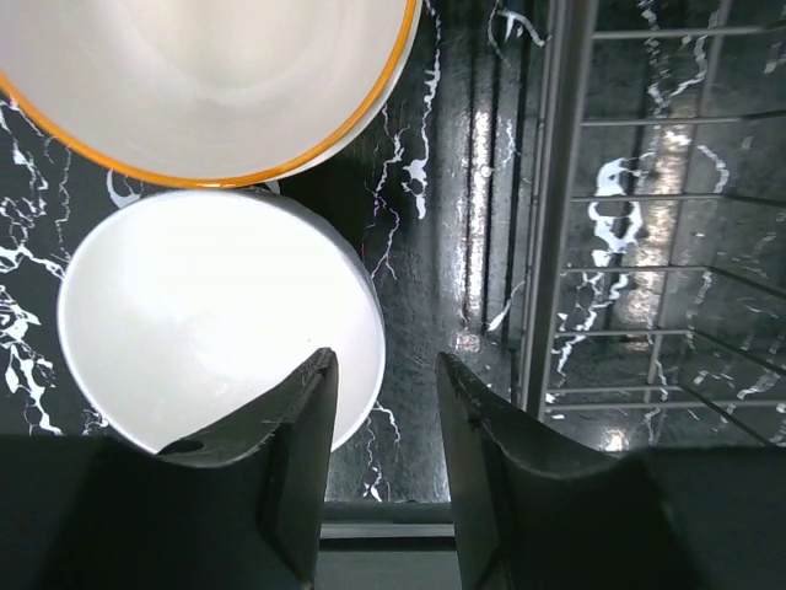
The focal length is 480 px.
**Question:** Is the gripper lined up with the smooth plain bowl at (x=209, y=320) to within 0.05 m? Answer in JSON.
**Answer:** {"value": false}

**Question:** How far ahead of the fingertips is the smooth plain bowl at (x=209, y=320), measured along the gripper's pointing direction (meters)? Answer in JSON.
**Answer:** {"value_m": 0.054}

